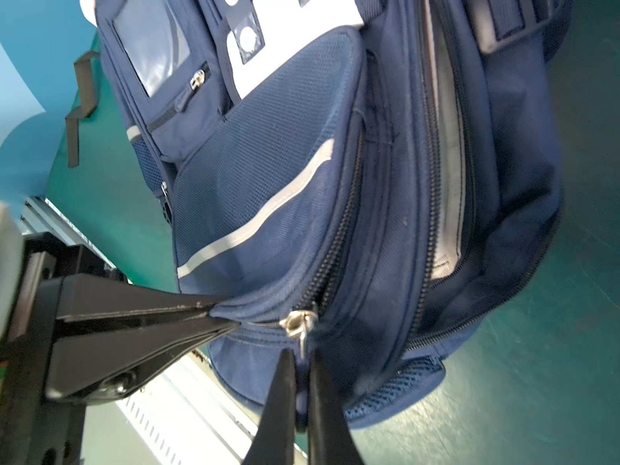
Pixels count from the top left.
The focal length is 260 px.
Which is further into the scene, pixel (505, 389) or pixel (40, 197)? Pixel (40, 197)
how far away is pixel (12, 32) from the camera in this shot
In meters, please. ~0.371 meters
What distance separates pixel (381, 261) from the camera, in meters? ~0.107 meters
How far apart, point to point, are pixel (381, 261) and pixel (40, 197), in meters? ~0.699 meters
What's the length of the vector from pixel (503, 119) to pixel (59, 209), in meters? ~0.641 meters
